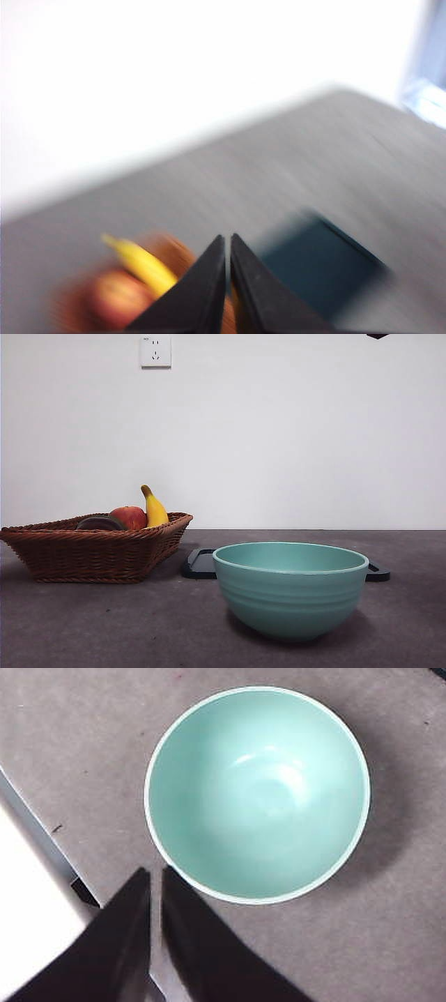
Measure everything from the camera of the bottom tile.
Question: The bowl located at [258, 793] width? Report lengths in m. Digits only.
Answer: 0.115

